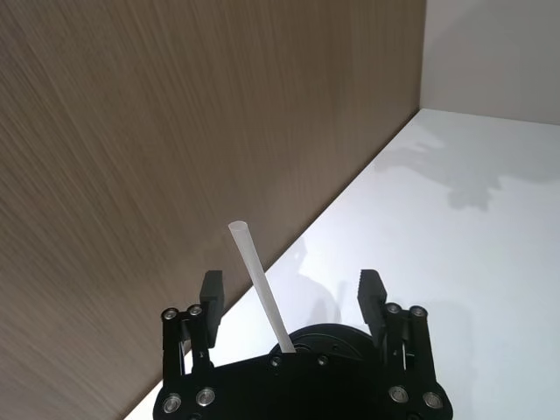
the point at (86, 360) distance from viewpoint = 269 millimeters
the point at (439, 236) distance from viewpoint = 417 millimeters
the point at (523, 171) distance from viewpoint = 481 millimeters
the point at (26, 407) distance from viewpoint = 244 millimeters
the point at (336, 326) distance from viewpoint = 229 millimeters
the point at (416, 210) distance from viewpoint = 458 millimeters
